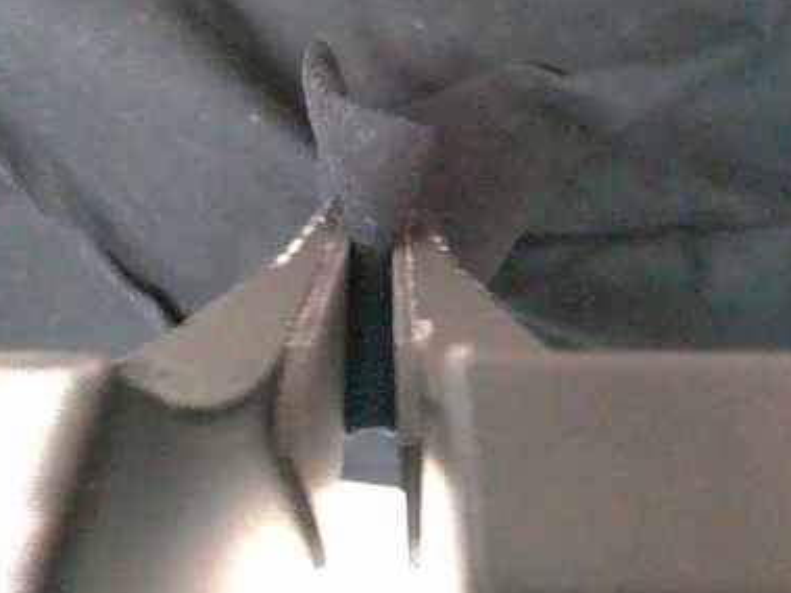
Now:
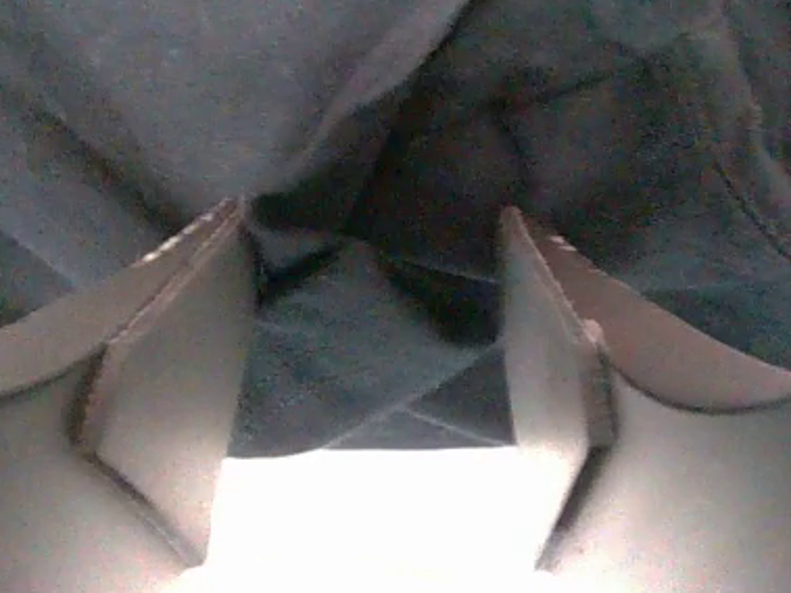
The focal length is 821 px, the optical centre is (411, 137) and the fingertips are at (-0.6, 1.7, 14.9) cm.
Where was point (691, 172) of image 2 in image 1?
out of view
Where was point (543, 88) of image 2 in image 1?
[732, 220]
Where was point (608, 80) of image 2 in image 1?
out of view
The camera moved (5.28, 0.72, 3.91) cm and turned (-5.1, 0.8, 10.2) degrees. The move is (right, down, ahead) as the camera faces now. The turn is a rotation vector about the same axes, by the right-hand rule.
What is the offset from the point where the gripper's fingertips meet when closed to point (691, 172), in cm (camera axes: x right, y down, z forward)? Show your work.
Same point in image 1: out of view, so can't triangulate
Depth by eye ≈ 13.1 cm
Right of the camera = (x − centre x) × depth ÷ focal length = (691 − 411) × 13.1 ÷ 821 = 4.5 cm
Down from the camera = (y − centre y) × depth ÷ focal length = (172 − 137) × 13.1 ÷ 821 = 0.6 cm
Offset = (right, down, depth) − fingertips = (4.5, 0.6, 13.1) − (-0.6, 1.7, 14.9) = (5.1, -1.1, -1.8) cm
Would the fingertips close on that exact spot? no
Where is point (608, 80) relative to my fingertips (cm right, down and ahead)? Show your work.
Same point in image 1: out of view, so can't triangulate
Depth by eye ≈ 13.3 cm
Right of the camera = (x − centre x) × depth ÷ focal length = (608 − 411) × 13.3 ÷ 821 = 3.2 cm
Down from the camera = (y − centre y) × depth ÷ focal length = (80 − 137) × 13.3 ÷ 821 = -0.9 cm
Offset = (right, down, depth) − fingertips = (3.2, -0.9, 13.3) − (-0.6, 1.7, 14.9) = (3.8, -2.6, -1.6) cm
Would the fingertips close on that exact spot? no
